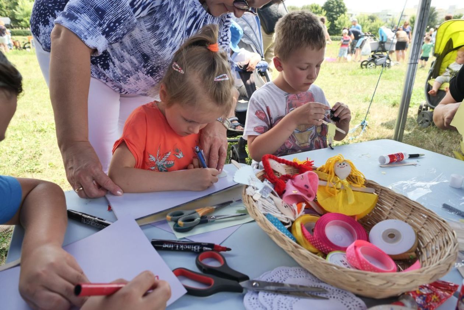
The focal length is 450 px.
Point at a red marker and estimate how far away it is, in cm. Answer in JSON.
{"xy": [98, 288], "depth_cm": 55.5}
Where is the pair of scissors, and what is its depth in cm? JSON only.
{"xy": [236, 280], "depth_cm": 68.7}
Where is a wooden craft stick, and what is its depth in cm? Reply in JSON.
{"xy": [352, 188], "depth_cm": 87.7}
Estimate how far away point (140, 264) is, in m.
0.702
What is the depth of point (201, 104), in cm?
102.4
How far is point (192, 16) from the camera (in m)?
1.077
